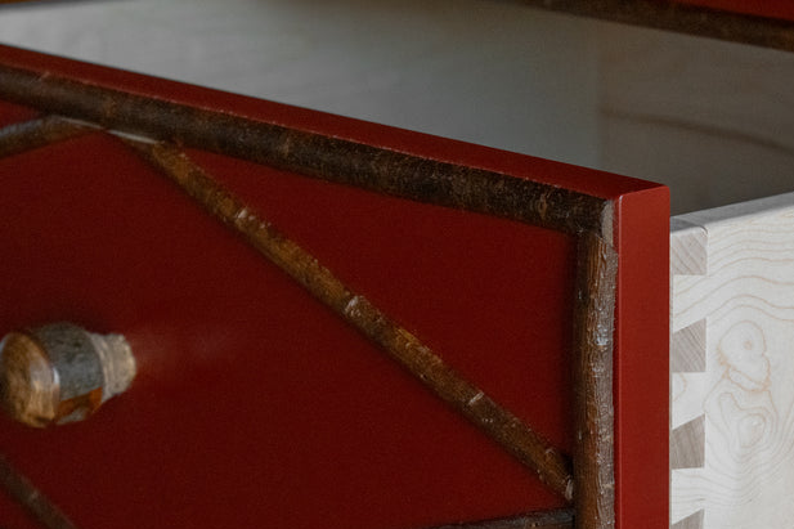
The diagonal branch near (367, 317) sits 81.2 cm from the camera.
